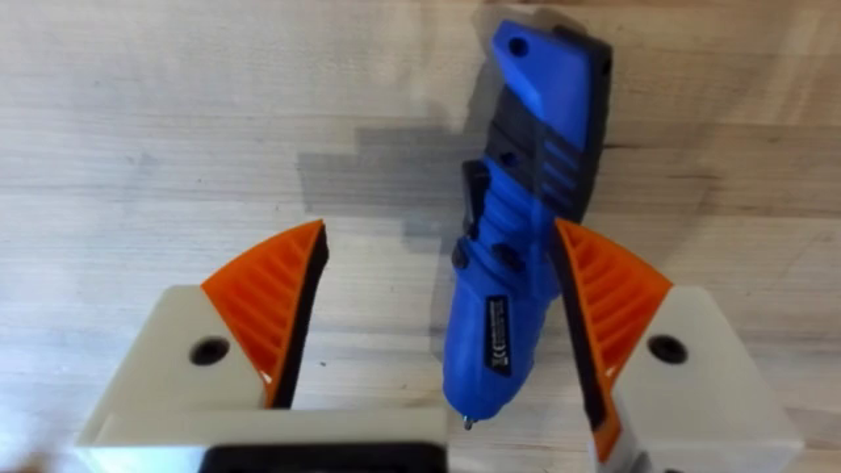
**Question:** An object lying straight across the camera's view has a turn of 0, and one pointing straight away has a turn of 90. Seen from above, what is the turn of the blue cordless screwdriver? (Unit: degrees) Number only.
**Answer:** 86

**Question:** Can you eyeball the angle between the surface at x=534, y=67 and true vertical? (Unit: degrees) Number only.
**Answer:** 62

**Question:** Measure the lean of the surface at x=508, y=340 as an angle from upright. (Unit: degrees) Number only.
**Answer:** 70

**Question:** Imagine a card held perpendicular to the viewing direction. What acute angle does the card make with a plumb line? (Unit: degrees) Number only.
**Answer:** 57

